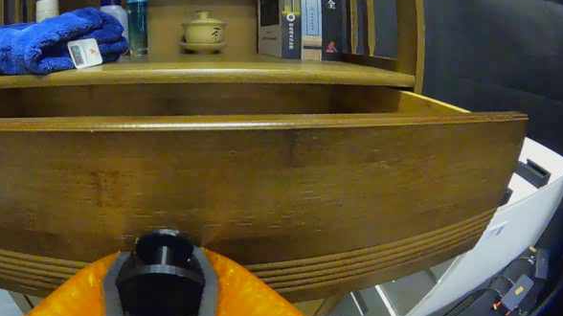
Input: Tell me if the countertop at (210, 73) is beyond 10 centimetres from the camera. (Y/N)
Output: Y.
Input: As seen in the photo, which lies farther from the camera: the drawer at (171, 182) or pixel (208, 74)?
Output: That's pixel (208, 74).
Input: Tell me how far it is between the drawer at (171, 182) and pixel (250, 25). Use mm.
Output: It comes to 565 millimetres.
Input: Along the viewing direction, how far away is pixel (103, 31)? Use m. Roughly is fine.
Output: 0.30 metres, roughly.
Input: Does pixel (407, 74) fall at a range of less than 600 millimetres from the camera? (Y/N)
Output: Y.
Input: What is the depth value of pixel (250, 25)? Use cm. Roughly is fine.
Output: It's about 59 centimetres away.
